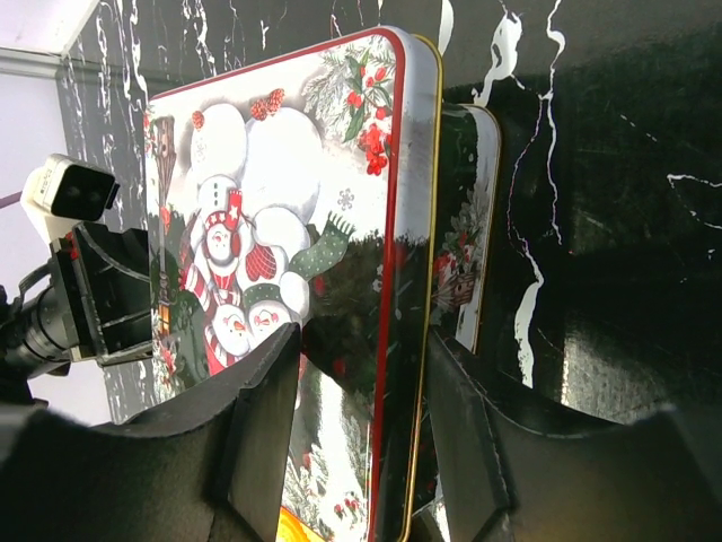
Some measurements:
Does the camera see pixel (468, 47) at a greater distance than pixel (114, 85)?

no

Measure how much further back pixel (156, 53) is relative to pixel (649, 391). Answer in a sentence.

Depth difference is 9.4 inches.

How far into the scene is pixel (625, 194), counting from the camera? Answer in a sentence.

The depth is 5.2 inches.

